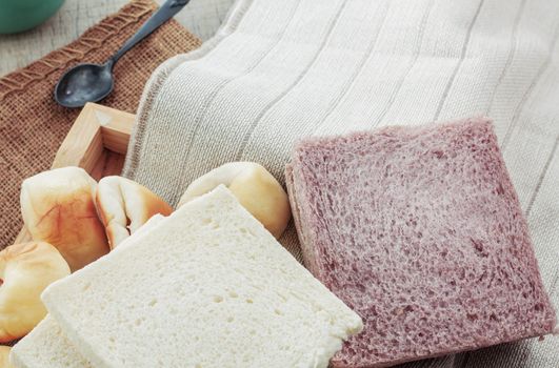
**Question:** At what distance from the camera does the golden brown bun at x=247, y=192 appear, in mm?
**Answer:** 566 millimetres.

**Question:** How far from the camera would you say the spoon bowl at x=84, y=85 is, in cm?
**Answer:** 71.4 centimetres.

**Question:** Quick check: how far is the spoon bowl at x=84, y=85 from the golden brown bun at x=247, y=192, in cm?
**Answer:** 19.7 centimetres.

